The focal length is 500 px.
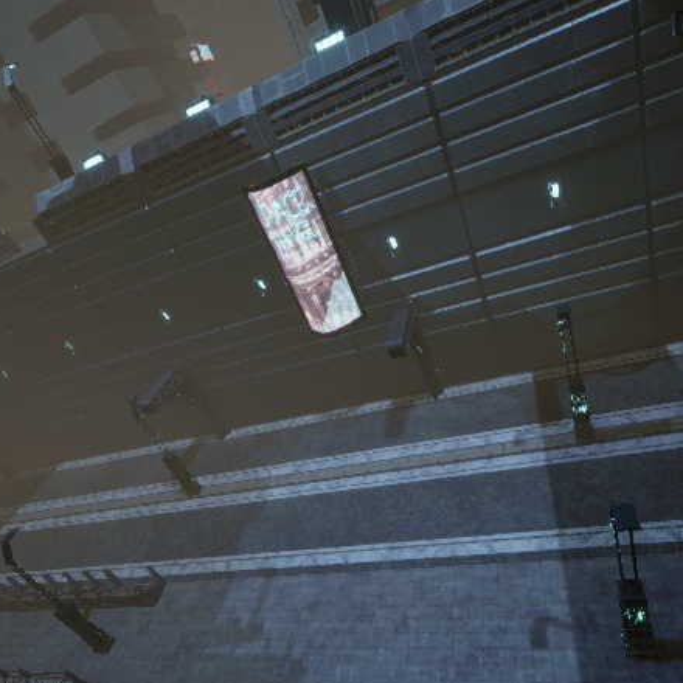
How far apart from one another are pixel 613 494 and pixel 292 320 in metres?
14.5

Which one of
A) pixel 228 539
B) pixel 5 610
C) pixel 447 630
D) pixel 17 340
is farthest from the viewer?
pixel 17 340

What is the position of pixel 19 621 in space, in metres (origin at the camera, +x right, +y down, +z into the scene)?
(-13.90, 12.12, 20.37)

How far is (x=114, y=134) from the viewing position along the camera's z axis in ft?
117

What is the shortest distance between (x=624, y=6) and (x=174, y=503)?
2513 centimetres

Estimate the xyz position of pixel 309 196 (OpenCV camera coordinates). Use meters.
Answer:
(-1.22, -5.46, 19.89)

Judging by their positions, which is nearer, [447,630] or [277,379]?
[447,630]

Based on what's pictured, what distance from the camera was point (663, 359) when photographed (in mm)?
19161

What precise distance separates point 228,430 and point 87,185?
43.9ft

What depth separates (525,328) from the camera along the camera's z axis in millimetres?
20856

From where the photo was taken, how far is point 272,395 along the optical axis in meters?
25.7

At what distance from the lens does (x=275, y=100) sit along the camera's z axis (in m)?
18.8

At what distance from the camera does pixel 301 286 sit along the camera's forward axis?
22097 mm

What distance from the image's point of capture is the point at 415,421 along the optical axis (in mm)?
21798

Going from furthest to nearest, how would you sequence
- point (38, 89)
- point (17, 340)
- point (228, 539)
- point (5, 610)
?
1. point (38, 89)
2. point (17, 340)
3. point (5, 610)
4. point (228, 539)

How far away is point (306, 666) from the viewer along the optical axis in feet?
44.9

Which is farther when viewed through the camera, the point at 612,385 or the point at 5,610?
the point at 5,610

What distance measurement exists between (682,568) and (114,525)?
23.5 m

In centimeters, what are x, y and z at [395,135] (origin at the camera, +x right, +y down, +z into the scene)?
(186, -700, 1809)

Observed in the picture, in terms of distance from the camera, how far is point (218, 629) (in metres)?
16.1

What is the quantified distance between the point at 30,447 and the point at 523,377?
102ft

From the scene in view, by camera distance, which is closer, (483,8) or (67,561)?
(483,8)

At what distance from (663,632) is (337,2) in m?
21.8
